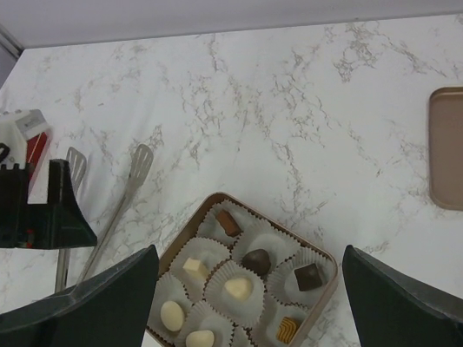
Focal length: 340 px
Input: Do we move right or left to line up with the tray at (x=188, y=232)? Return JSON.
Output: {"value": "left"}
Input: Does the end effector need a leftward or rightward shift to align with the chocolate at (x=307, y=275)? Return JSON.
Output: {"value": "right"}
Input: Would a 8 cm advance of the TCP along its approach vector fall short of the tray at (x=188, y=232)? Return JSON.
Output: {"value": true}
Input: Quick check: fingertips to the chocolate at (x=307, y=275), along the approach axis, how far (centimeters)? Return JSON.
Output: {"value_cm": 11.6}
